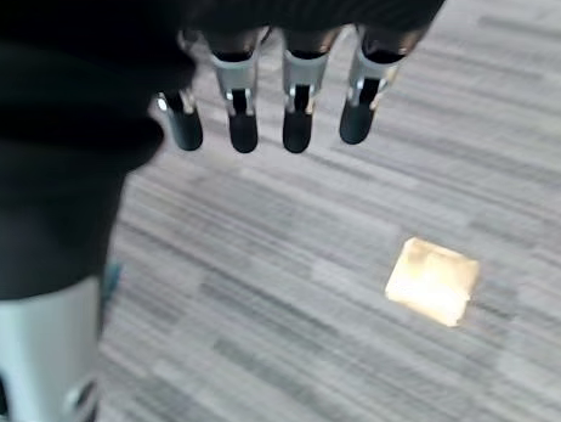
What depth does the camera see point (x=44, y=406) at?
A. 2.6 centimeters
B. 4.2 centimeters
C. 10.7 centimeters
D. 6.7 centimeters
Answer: D. 6.7 centimeters
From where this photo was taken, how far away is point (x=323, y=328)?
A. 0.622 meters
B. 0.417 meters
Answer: A. 0.622 meters
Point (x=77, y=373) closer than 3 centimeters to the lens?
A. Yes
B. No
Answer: B. No
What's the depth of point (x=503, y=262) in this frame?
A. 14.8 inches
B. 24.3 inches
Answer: B. 24.3 inches
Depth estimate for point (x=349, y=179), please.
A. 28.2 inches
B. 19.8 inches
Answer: A. 28.2 inches
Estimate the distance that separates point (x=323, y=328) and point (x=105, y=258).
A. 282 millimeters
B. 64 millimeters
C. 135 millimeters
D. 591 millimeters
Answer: D. 591 millimeters
